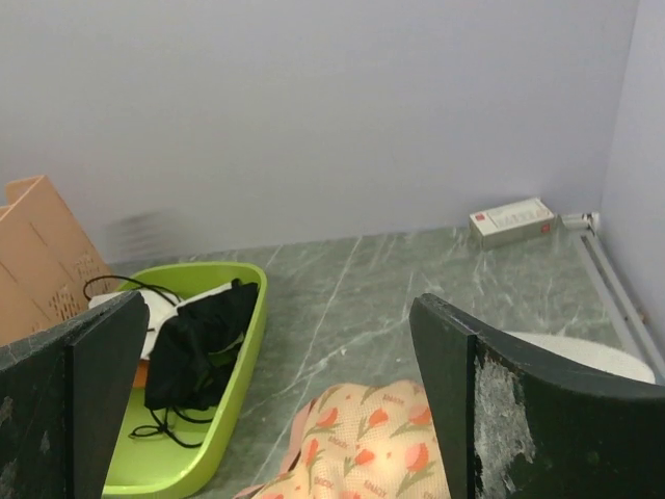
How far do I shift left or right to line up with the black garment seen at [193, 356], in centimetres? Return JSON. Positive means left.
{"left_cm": 12.2}
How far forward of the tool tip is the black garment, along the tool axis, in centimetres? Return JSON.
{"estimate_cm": 17.8}
